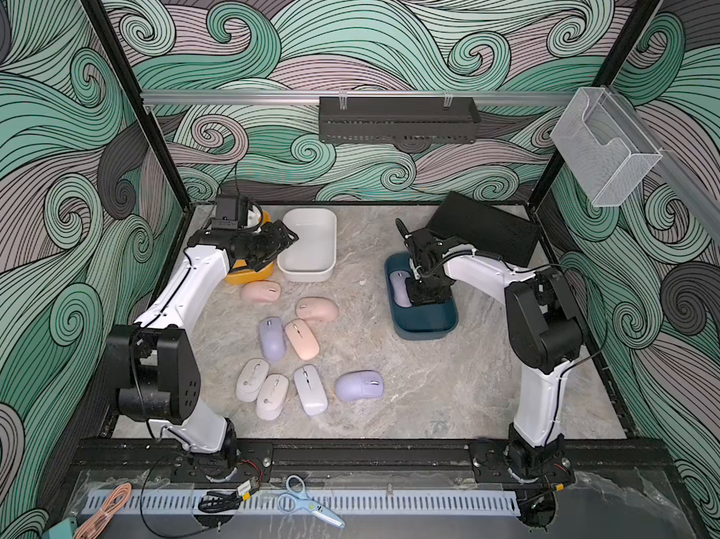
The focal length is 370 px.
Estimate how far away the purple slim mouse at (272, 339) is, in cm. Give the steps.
Opposite edges: (272, 317), (272, 361)
Real size: about 10.6 cm
Size in the image = 361 - 317 = 44 px
Depth = focal length * real size / size in the image = 370 * 10.6 / 44 = 89.1 cm
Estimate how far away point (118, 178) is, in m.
0.920
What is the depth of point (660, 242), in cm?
78.6
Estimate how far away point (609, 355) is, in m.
0.933
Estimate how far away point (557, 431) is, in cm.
63.1
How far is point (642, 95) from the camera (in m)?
0.836
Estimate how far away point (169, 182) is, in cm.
117.9
